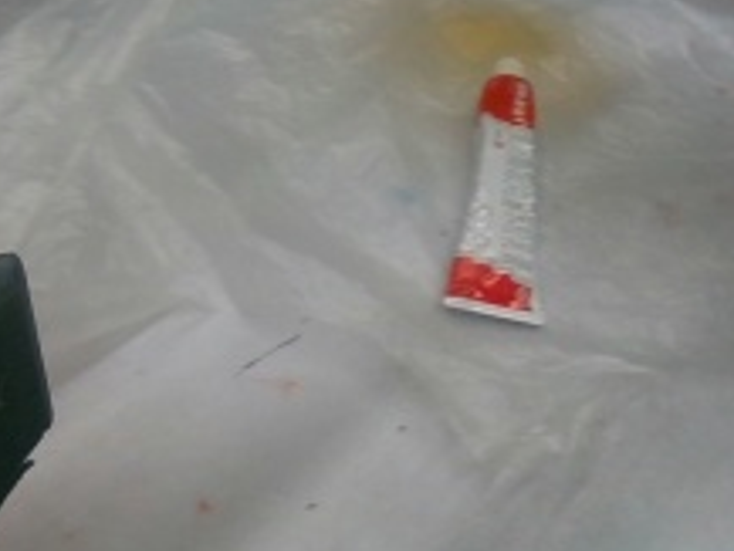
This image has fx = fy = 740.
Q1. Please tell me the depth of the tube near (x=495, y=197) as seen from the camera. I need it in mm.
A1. 267 mm

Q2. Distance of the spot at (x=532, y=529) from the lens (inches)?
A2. 7.8 in

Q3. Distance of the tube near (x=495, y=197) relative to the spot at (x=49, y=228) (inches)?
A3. 6.0 in

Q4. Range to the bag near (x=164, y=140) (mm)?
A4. 277 mm

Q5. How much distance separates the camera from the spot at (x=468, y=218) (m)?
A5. 0.261 m

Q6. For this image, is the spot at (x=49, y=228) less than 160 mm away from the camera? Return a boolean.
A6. false

